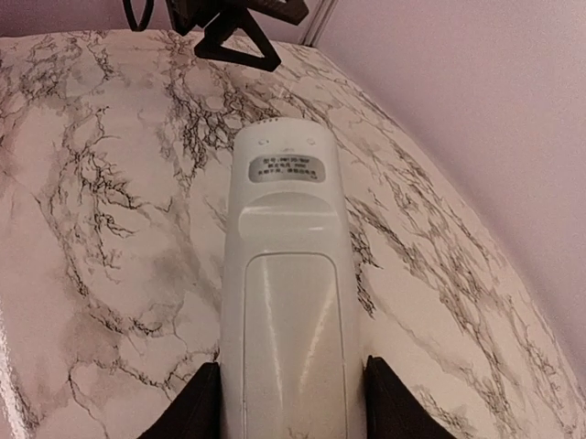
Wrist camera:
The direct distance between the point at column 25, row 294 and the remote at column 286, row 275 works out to 19 cm.
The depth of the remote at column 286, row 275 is 9 cm.
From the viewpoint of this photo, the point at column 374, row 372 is 8 cm away.
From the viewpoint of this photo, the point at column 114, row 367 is 16 cm away.
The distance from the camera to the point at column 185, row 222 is 24 cm.
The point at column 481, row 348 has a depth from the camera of 28 cm.
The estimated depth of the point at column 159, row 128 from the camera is 30 cm.
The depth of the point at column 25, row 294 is 15 cm.
